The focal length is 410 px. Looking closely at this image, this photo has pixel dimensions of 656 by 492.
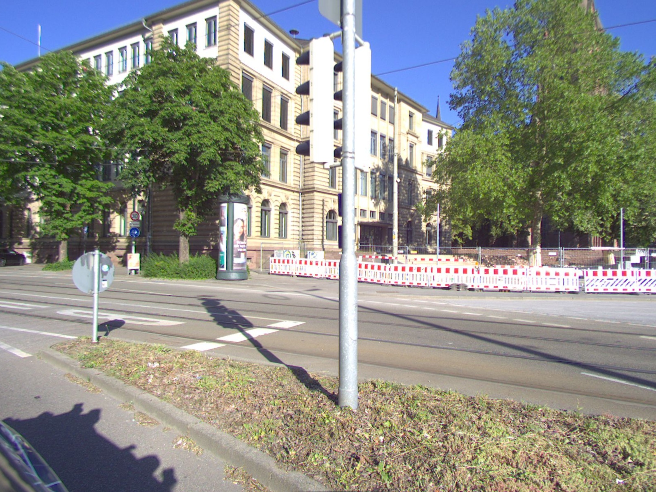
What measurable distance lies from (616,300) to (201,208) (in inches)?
783

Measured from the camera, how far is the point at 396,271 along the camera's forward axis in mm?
20294

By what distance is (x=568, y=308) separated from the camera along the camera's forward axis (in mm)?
12098

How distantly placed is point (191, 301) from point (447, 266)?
22068mm

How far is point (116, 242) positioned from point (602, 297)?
34.9 meters

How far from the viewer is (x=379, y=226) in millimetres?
43351

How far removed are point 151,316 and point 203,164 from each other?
43.4 feet

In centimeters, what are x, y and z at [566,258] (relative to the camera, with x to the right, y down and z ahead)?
(3525, 185, 5910)

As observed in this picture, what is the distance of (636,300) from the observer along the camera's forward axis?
49.4 feet

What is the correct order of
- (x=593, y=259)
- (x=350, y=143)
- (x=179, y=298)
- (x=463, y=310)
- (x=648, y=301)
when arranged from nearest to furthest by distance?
(x=350, y=143), (x=463, y=310), (x=179, y=298), (x=648, y=301), (x=593, y=259)

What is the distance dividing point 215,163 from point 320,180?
14.1 meters

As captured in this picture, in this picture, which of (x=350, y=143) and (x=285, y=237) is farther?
(x=285, y=237)

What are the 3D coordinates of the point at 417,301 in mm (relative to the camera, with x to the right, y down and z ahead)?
(3025, 1826, 13696)

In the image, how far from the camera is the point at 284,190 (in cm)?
3524

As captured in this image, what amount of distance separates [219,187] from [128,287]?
6.45 metres

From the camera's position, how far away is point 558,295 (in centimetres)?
1620

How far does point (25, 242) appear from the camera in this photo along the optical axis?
4221 cm

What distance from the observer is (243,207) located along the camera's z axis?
22011mm

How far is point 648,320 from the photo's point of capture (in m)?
9.41

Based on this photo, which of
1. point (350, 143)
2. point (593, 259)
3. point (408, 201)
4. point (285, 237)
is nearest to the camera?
point (350, 143)

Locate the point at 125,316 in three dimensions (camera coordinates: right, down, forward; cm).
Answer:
(-454, 155, 938)

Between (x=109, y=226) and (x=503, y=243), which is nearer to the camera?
(x=109, y=226)

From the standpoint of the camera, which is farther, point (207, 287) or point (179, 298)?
point (207, 287)
